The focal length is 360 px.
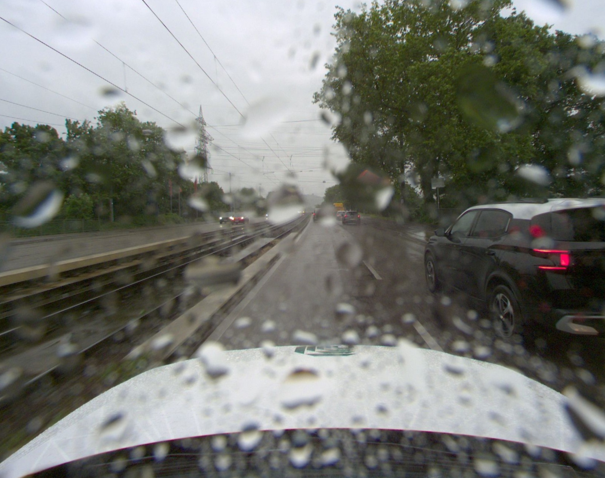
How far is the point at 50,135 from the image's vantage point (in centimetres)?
3731

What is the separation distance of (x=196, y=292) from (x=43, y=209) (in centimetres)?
3769

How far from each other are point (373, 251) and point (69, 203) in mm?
31277

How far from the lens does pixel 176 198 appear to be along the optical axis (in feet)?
218

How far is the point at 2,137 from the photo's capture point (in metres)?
35.7

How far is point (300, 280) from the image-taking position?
319 inches

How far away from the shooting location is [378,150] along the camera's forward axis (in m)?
46.2

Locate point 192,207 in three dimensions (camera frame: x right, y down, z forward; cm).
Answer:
(-2160, -636, 7312)

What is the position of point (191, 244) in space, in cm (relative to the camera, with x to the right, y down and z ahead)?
(-584, 23, 1970)

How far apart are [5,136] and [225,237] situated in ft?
91.3

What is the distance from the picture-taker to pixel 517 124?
90.6ft

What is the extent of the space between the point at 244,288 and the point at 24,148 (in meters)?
40.5

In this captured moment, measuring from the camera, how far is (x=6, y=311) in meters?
6.88

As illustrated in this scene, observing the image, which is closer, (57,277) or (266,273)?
(266,273)

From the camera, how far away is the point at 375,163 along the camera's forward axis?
40.2m

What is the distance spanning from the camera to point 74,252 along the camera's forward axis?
16.3m

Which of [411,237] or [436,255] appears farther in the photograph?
[411,237]

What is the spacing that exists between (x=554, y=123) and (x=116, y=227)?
4637 cm

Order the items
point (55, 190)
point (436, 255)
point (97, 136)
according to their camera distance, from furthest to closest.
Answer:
1. point (97, 136)
2. point (55, 190)
3. point (436, 255)

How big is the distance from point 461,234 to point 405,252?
7.52m

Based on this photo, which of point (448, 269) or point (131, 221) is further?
point (131, 221)

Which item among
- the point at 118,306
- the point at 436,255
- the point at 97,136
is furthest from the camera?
the point at 97,136

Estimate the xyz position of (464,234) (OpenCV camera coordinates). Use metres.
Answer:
(2.45, -0.07, 5.35)
